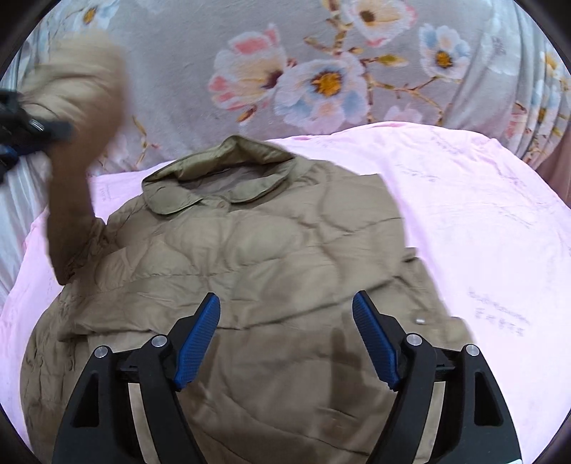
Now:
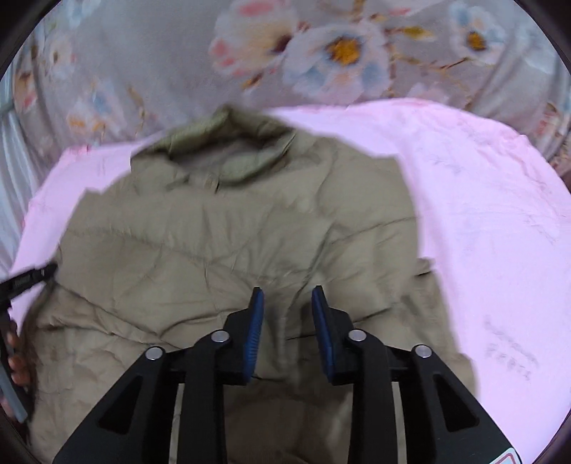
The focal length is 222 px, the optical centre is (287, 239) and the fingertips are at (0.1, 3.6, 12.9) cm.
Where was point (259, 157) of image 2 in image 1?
[266, 180]
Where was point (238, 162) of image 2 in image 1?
[248, 185]
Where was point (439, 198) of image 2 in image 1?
[418, 203]
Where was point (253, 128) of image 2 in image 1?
[260, 154]
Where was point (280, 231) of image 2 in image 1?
[291, 236]
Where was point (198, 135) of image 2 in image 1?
[208, 162]
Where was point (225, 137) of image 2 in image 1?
[230, 165]
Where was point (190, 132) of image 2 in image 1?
[201, 160]
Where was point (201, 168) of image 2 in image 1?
[211, 192]
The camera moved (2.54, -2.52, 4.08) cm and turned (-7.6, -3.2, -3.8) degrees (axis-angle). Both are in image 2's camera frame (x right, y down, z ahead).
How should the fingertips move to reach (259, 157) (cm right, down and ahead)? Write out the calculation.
Same point in image 1: (266, 180)
Lens distortion: small
With the camera's turn undone = (266, 180) rotated by (7.6, 3.2, 3.8) degrees = (283, 146)
Shift in x = 283 - 259 = 24 px
Pixels from centre = 283 - 287 = -4 px
Depth = (focal length · move right - pixels from centre · move ahead) / shift = (222 · 2.54 - (-4) · 4.08) / 24 = (563.88 - (-16.32)) / 24 = 580.2 / 24 = 24.2 cm
Right of the camera ≈ -3.2 cm
Down from the camera ≈ -9.4 cm
From the fingertips = (right, down, depth) - fingertips = (-3.2, -9.4, 24.2) - (0.1, 3.6, 12.9) = (-3.3, -13.0, 11.3) cm
Between the fingers? no
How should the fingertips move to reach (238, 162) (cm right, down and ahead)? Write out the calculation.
Same point in image 1: (248, 185)
Lens distortion: small
With the camera's turn undone = (248, 185) rotated by (7.6, 3.2, 3.8) degrees = (264, 151)
Shift in x = 264 - 238 = 26 px
Pixels from centre = 264 - 287 = -23 px
Depth = (focal length · move right - pixels from centre · move ahead) / shift = (222 · 2.54 - (-23) · 4.08) / 26 = (563.88 - (-93.84)) / 26 = 657.72 / 26 = 25.3 cm
Right of the camera ≈ -5.9 cm
Down from the camera ≈ -9.4 cm
From the fingertips = (right, down, depth) - fingertips = (-5.9, -9.4, 25.3) - (0.1, 3.6, 12.9) = (-6.0, -13.0, 12.4) cm
Between the fingers? no
